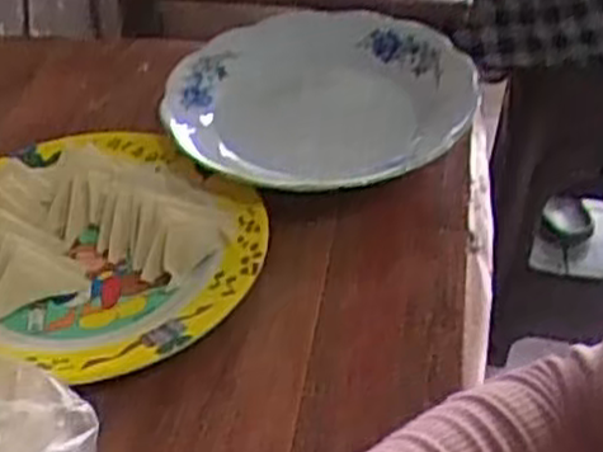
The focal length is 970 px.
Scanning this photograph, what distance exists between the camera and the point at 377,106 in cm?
67.1

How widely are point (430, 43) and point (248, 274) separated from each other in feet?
0.87

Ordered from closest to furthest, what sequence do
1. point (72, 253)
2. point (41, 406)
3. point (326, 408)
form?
point (41, 406)
point (326, 408)
point (72, 253)

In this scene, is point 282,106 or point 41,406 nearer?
point 41,406

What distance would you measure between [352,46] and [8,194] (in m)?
0.28

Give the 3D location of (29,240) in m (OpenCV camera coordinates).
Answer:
(-0.164, 0.009, 0.577)

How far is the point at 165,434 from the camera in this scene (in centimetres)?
48.3

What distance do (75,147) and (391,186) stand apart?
0.21 m

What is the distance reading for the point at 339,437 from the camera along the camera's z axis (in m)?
0.50

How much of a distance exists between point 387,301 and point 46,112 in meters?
0.34

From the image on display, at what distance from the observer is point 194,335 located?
519 mm

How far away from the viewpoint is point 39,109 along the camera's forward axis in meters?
0.75

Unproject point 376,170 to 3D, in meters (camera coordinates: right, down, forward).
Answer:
(0.047, -0.035, 0.608)

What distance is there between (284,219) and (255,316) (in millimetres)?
71

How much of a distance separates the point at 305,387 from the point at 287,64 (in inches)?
11.27

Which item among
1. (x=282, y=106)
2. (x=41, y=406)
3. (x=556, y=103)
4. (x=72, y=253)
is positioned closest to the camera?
(x=41, y=406)

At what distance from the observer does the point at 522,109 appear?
4.247ft

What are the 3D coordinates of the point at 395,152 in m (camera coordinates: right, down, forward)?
(0.060, -0.047, 0.622)

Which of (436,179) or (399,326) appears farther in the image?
(436,179)

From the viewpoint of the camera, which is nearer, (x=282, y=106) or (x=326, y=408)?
(x=326, y=408)

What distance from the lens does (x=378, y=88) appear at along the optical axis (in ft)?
2.29

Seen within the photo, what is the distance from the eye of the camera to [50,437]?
1.354 feet

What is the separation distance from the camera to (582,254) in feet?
5.95
